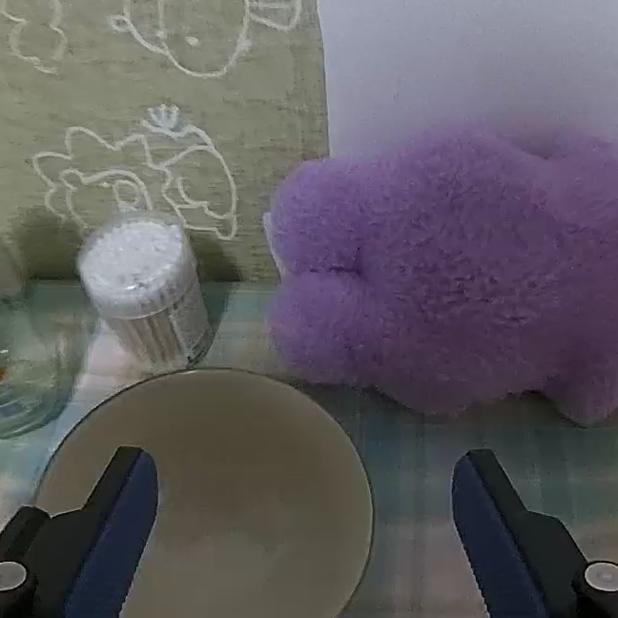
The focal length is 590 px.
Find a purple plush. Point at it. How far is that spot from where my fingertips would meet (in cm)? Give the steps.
Where the fingertips would meet: at (307, 471), depth ~ 12.9 cm
Purple plush: at (459, 270), depth ~ 24.0 cm
Forward = object depth - fingertip depth = 24.0 - 12.9 = 11.1 cm
Right of the fingertips ~ 6.4 cm
Down from the fingertips ~ -5.3 cm
Distance = sqrt(forward**2 + right**2 + down**2) = sqrt(11.1**2 + 6.4**2 + (-5.3)**2) = 13.9 cm
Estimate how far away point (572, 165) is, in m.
0.24
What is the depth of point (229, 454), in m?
0.23
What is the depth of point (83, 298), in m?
0.36
